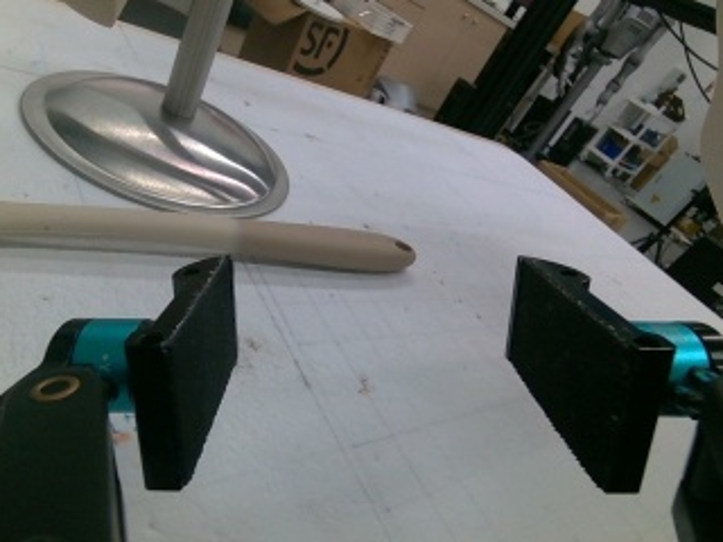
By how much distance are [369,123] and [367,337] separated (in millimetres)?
332

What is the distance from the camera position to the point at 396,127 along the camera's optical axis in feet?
1.786

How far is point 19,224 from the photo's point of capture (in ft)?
0.531

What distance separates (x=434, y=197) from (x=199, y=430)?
0.372 metres

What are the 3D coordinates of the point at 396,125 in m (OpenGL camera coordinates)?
(0.038, 0.162, -0.550)

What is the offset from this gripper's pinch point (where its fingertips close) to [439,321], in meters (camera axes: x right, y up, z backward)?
(0.040, -0.021, -0.158)

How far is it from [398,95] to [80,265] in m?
2.554

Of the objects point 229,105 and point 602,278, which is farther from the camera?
point 602,278

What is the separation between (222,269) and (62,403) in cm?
4.1

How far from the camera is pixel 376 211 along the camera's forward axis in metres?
0.345

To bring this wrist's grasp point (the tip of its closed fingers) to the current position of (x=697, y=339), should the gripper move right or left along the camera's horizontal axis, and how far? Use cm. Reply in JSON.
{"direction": "right", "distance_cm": 5.1}

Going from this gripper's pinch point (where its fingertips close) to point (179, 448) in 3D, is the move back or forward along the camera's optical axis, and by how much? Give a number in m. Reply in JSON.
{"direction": "back", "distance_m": 0.044}

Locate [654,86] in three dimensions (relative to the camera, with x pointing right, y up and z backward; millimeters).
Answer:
(2606, 1648, -4542)

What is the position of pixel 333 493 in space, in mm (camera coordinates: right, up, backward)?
(-9, -72, -158)

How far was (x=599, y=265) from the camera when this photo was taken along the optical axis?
513mm

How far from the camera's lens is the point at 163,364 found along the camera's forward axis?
65 mm

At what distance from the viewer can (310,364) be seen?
0.197 m

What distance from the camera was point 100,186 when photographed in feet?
0.706

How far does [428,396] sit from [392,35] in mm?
2006

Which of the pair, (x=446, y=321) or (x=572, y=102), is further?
(x=572, y=102)

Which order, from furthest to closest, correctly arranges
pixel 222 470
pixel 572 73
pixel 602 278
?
pixel 572 73, pixel 602 278, pixel 222 470

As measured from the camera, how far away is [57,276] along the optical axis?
166mm

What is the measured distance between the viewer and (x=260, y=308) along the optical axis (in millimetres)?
208

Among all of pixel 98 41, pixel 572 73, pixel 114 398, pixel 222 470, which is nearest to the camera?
pixel 114 398

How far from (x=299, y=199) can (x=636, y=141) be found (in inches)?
197.71

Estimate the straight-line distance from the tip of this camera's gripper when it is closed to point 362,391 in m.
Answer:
0.096

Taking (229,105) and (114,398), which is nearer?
(114,398)
